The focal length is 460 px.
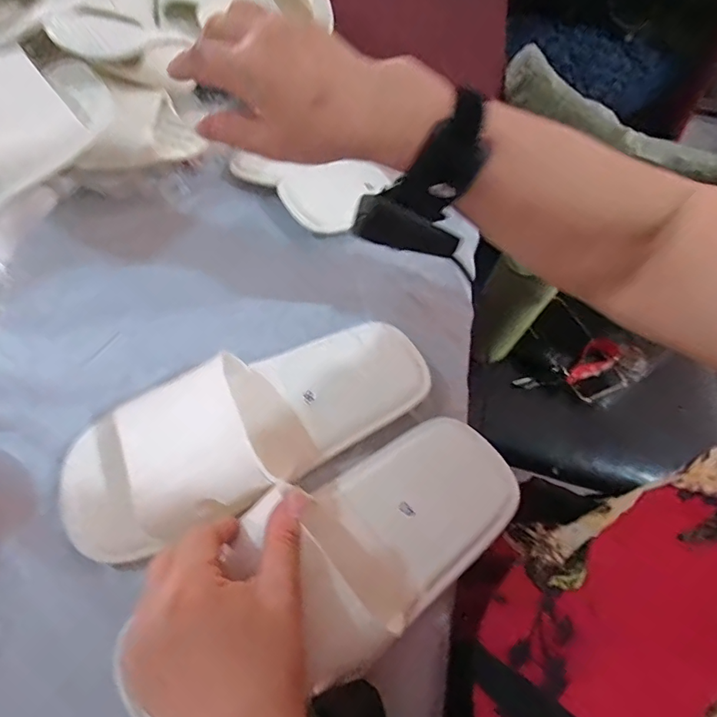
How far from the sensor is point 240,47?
0.27 metres

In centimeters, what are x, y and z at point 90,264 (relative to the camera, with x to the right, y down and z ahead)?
(-24.6, -8.6, 40.5)

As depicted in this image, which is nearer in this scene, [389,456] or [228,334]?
[389,456]

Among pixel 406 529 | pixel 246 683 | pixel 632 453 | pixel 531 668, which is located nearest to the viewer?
pixel 246 683

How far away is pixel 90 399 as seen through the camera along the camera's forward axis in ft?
1.15

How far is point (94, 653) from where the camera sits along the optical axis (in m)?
0.27

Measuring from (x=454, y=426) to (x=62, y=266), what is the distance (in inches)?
14.45

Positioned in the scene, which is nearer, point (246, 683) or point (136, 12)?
point (246, 683)

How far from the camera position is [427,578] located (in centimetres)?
30.3

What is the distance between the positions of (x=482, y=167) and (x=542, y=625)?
26.3 cm

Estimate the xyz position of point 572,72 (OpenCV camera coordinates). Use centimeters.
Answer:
(40.8, -55.3, 98.0)

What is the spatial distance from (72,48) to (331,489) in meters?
0.44

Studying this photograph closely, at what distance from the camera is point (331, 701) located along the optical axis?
237mm

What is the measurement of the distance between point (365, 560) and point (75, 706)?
19.6 centimetres

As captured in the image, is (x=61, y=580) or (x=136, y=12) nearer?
(x=61, y=580)

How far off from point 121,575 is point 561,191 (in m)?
0.37

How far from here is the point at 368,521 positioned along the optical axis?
311 mm

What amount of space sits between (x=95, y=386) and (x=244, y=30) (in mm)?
271

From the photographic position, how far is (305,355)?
1.240 feet

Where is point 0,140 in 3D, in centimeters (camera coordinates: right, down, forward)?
(-28.9, -17.5, 35.3)

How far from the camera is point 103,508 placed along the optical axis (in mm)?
293

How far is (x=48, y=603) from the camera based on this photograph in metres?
0.27

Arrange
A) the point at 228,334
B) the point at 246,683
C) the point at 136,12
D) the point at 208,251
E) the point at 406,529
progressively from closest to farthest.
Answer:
the point at 246,683, the point at 406,529, the point at 228,334, the point at 208,251, the point at 136,12
